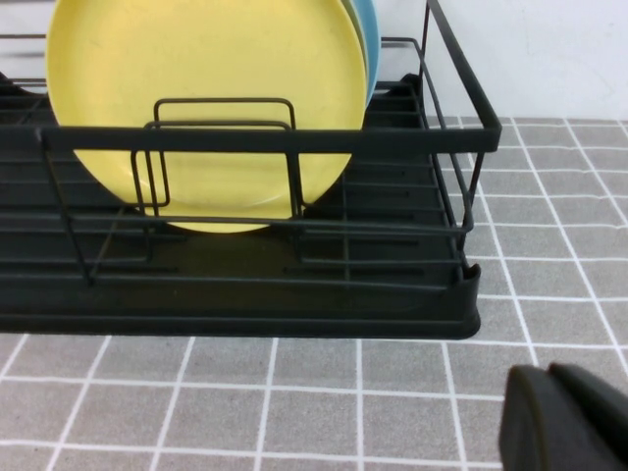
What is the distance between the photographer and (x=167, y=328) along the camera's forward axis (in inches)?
13.49

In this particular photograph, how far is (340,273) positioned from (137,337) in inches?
4.85

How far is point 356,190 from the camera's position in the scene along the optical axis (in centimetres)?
42.7

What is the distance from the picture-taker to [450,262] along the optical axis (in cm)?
35.0

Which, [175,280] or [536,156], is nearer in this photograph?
[175,280]

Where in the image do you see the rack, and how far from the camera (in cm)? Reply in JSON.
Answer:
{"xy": [246, 294], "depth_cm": 35.1}

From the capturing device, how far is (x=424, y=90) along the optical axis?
0.54 metres

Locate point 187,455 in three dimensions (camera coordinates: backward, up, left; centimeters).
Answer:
(-28.3, -9.8, 5.9)

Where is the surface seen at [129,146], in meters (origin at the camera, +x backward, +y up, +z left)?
(-0.273, 0.047, 0.084)

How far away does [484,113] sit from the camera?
0.948 feet

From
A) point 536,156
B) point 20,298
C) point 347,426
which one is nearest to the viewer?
point 347,426

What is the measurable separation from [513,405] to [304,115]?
0.29 m

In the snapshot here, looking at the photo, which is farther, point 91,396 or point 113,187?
point 113,187

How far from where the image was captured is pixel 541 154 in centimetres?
49.9

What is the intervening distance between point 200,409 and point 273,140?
140 mm

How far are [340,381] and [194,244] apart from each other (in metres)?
0.14

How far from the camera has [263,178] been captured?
40.2 cm

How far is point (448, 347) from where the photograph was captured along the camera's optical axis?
335 mm
